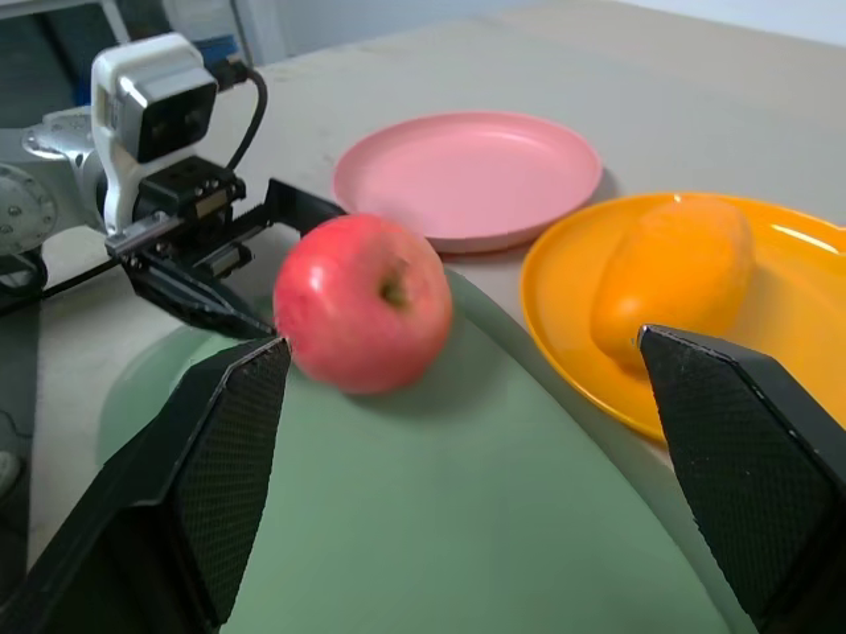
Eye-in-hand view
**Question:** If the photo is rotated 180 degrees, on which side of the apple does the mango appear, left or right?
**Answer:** Left.

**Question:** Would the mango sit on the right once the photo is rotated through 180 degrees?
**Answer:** No.

